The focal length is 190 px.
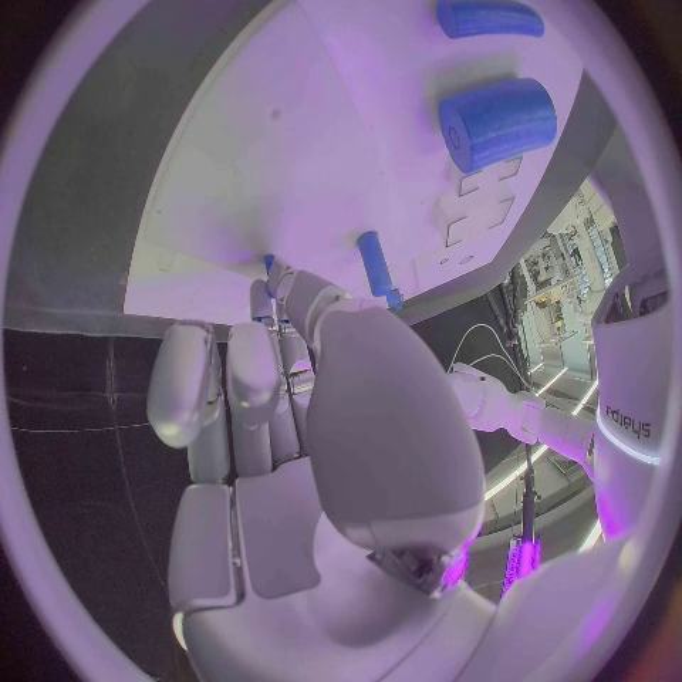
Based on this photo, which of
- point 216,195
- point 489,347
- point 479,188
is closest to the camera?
point 216,195

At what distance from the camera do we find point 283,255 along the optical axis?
142 millimetres

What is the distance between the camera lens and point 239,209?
94mm

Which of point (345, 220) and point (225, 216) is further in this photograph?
point (345, 220)

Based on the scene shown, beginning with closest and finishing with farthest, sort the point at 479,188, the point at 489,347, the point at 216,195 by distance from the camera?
the point at 216,195 → the point at 479,188 → the point at 489,347

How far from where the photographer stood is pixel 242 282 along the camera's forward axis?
162 millimetres

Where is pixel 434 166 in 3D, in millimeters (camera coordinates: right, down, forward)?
(67, -93, 97)

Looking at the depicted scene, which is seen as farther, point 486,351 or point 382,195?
point 486,351

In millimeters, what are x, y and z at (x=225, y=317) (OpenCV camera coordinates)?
(-135, -22, 213)

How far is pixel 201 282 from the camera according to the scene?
0.14 m

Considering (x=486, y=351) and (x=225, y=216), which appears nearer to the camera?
(x=225, y=216)

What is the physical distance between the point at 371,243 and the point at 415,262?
11.3 cm

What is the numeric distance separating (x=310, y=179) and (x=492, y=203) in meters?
0.15

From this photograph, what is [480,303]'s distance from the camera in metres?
0.65

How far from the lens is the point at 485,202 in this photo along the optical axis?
111 mm

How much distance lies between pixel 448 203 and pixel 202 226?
17.6 cm

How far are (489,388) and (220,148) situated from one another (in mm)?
525

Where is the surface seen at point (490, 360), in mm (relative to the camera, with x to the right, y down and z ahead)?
(669, 70, 653)

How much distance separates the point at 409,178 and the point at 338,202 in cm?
5.0

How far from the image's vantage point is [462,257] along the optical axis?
22.7 cm

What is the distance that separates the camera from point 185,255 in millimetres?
104

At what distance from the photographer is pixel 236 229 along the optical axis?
106 mm

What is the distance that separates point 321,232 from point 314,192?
34mm
